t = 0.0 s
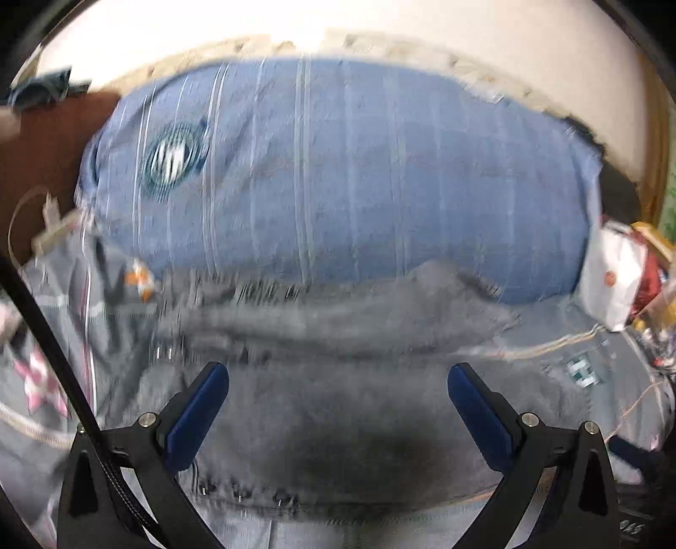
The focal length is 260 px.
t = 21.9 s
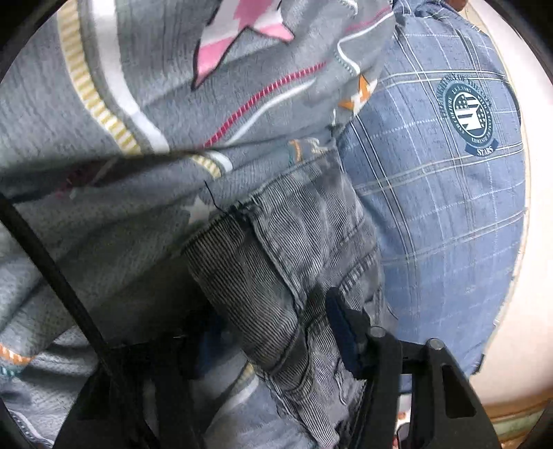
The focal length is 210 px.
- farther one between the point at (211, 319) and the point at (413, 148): the point at (413, 148)
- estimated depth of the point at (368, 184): 28.2 centimetres
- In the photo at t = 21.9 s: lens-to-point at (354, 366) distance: 6.9 centimetres
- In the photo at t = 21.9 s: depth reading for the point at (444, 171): 22.4 centimetres
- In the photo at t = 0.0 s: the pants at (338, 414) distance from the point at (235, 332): 17.0 centimetres
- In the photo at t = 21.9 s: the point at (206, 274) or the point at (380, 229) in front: the point at (206, 274)
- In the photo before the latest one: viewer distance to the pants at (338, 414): 24.5 centimetres
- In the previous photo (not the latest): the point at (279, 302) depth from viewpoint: 40.6 centimetres
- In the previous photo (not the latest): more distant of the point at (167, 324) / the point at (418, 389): the point at (167, 324)
